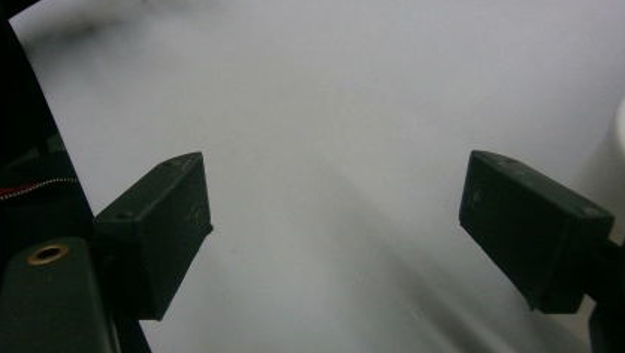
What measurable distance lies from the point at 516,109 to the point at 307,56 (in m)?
0.145

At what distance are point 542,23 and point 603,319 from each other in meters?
0.217

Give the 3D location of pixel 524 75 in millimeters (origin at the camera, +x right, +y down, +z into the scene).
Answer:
(125, -60, 191)

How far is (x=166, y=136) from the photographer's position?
9.12 inches

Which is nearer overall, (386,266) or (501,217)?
(501,217)

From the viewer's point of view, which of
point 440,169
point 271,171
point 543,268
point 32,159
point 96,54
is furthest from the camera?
point 96,54

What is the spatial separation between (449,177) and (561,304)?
0.328 feet

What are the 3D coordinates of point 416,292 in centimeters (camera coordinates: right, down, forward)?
(4.5, 5.0, 14.0)

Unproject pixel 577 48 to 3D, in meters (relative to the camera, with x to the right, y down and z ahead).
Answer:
(0.158, -0.076, 0.193)

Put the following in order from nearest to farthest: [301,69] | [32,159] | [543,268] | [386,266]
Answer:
[543,268]
[386,266]
[301,69]
[32,159]

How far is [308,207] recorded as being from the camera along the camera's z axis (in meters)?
0.175

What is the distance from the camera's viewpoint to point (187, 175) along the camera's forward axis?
86mm

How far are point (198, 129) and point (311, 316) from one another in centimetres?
15.0

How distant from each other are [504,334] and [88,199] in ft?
0.806

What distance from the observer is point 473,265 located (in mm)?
141

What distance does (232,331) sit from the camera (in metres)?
0.149

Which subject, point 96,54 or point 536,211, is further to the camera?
point 96,54

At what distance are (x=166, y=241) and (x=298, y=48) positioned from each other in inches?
8.43

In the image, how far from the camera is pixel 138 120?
0.250 metres

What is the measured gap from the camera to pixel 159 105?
0.831ft

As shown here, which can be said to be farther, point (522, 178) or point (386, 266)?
point (386, 266)

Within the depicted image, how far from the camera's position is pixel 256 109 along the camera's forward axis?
22.6cm

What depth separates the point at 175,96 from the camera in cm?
25.5
